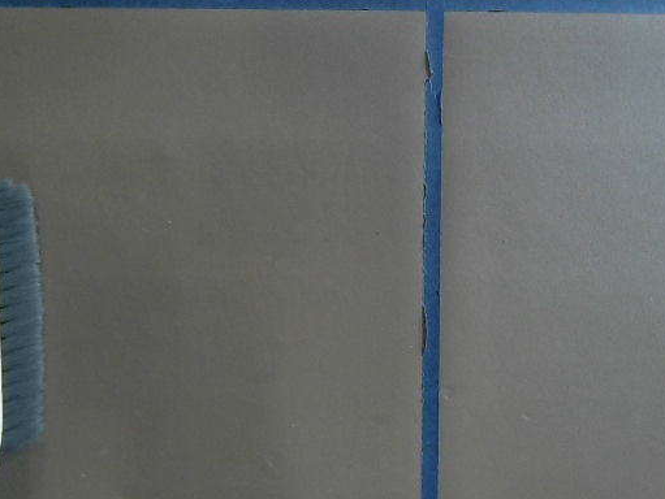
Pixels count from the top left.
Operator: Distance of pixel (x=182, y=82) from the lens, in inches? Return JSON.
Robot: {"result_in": 13.7}
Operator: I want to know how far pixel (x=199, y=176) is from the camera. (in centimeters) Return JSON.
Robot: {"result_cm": 35.0}
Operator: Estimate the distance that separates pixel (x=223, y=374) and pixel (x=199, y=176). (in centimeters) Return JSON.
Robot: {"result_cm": 11.6}
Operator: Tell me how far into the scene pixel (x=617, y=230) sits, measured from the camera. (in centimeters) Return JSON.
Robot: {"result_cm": 34.5}
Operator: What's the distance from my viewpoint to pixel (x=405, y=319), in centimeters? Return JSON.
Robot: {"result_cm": 34.8}
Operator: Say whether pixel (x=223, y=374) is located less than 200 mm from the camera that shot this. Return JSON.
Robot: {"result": false}
